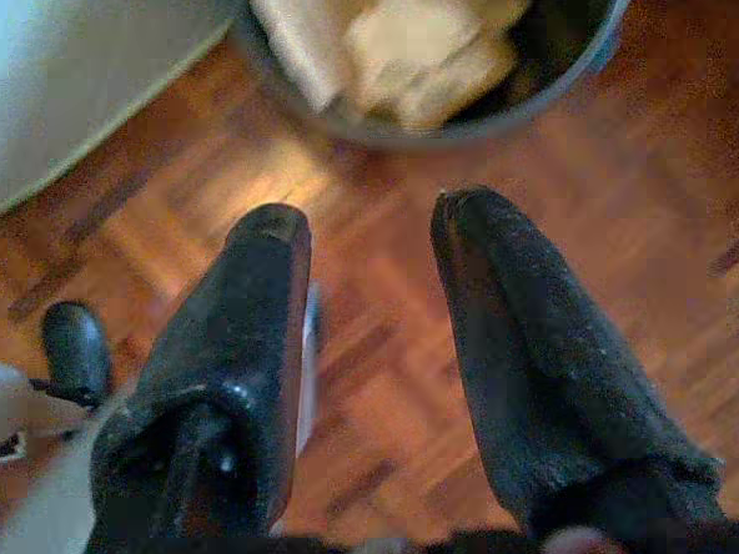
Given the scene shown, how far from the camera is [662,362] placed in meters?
0.640

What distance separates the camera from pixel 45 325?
1.865 ft

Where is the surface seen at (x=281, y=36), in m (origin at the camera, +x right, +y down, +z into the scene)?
(-0.064, -0.173, 0.358)

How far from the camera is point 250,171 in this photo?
588 millimetres

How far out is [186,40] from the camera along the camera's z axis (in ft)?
1.713

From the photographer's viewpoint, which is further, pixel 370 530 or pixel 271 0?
pixel 370 530

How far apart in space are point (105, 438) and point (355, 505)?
627 millimetres

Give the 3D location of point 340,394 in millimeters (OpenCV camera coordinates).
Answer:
(-36, 144, 607)

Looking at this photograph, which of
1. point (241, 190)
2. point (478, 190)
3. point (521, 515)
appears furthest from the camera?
point (241, 190)

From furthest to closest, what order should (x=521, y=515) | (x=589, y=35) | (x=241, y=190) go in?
(x=241, y=190), (x=589, y=35), (x=521, y=515)

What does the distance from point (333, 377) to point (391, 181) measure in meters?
0.245

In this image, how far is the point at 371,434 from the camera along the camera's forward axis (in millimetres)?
617

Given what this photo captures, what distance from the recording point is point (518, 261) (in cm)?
6.8

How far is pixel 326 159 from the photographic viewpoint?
0.591m

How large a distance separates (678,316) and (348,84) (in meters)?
0.515

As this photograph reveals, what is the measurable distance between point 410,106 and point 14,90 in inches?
12.27

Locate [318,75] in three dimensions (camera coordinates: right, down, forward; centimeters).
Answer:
(-3.9, -15.4, 38.1)

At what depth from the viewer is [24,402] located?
422mm

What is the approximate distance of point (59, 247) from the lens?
1.906 ft

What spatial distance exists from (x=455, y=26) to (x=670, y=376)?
0.518 metres

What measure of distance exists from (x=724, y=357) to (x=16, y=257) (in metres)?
0.887

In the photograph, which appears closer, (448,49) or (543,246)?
(543,246)

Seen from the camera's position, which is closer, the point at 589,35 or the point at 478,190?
the point at 478,190
